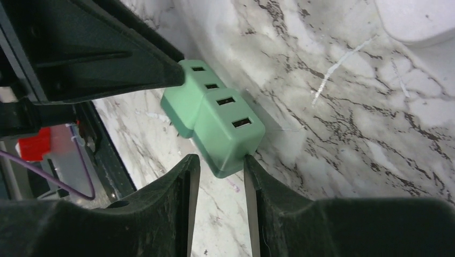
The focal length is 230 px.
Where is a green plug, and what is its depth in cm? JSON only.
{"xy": [182, 97], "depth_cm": 16.1}
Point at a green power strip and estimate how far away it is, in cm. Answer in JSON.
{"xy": [212, 116], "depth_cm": 13.7}
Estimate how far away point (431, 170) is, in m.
0.10
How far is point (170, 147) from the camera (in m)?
0.25
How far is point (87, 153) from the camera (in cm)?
47.2
